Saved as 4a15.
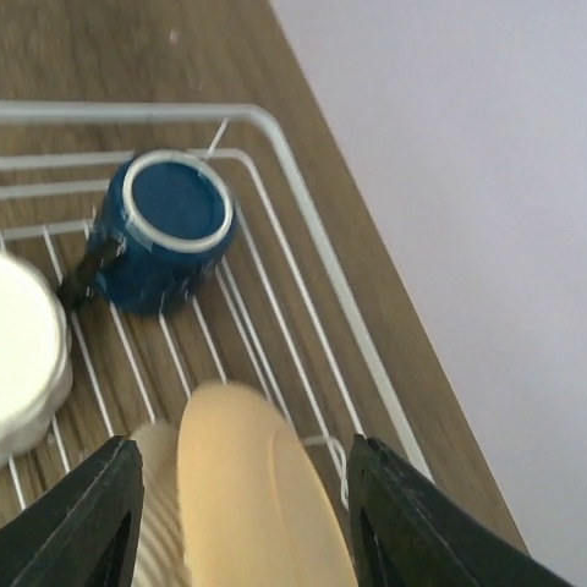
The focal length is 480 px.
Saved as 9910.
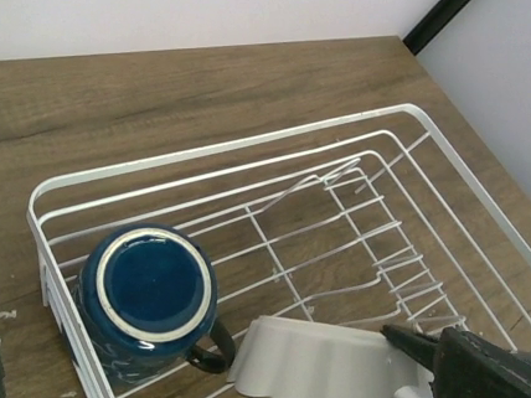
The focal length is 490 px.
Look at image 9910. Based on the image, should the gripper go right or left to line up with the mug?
left
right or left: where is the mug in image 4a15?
left
